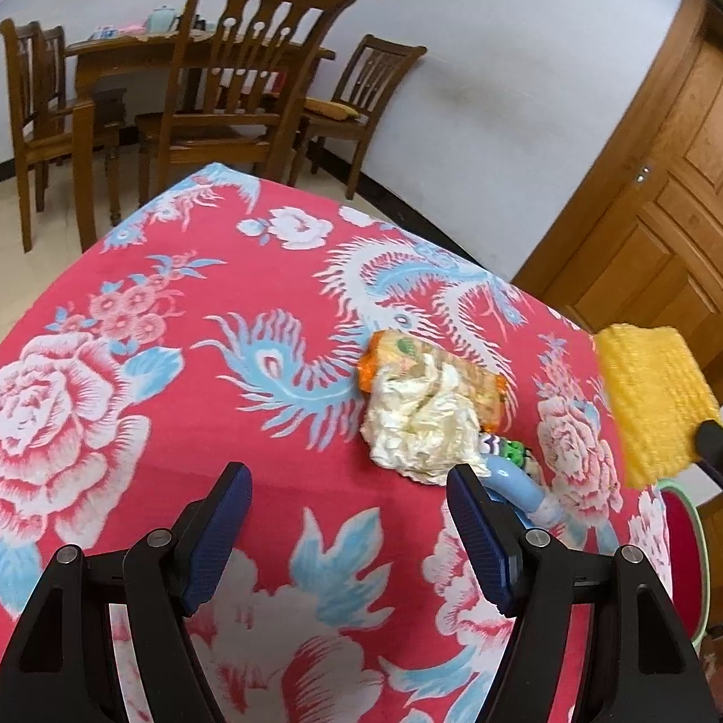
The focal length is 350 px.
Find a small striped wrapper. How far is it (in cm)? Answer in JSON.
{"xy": [505, 447], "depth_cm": 18.4}
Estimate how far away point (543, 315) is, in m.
0.357
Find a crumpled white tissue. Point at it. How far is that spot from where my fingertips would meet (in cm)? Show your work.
Where the fingertips would meet: pixel (352, 468), depth: about 13.1 cm
Crumpled white tissue: pixel (421, 426), depth: about 15.0 cm
Ahead = object depth - fingertip depth = 15.0 - 13.1 = 1.9 cm
Right of the fingertips: about 3.1 cm
Down from the fingertips: about -1.4 cm
Total distance = sqrt(ahead^2 + right^2 + down^2) = sqrt(1.9^2 + 3.1^2 + (-1.4)^2) = 3.9 cm
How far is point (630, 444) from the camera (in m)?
0.112
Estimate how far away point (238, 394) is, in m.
0.169
